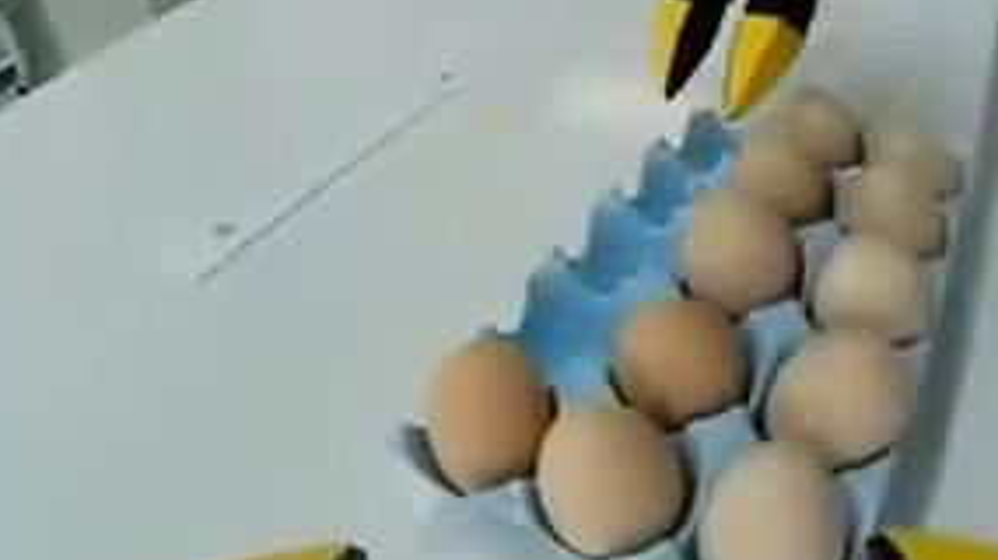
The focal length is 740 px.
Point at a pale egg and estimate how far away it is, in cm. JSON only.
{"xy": [842, 390], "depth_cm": 18.6}
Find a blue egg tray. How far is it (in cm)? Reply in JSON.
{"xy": [586, 292], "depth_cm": 24.2}
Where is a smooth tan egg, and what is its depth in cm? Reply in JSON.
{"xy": [484, 390], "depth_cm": 20.7}
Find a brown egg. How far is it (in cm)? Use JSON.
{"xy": [607, 477], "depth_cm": 17.9}
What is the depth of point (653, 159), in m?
0.308
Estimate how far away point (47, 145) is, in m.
0.539
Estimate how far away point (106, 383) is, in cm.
27.7
